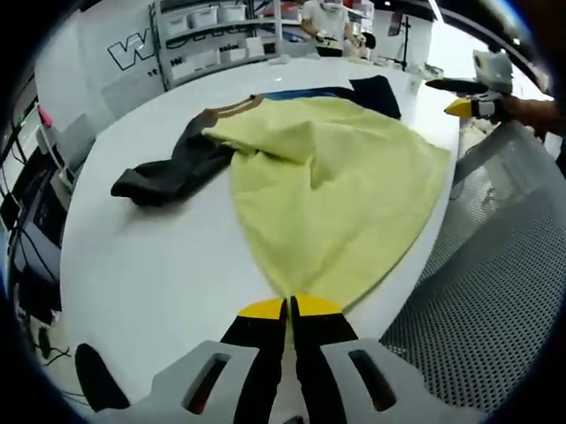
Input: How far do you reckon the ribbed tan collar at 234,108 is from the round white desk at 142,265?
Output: 13.5 inches.
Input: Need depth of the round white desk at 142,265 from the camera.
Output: 5.7 inches.
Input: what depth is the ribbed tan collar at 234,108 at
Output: 13.7 inches.
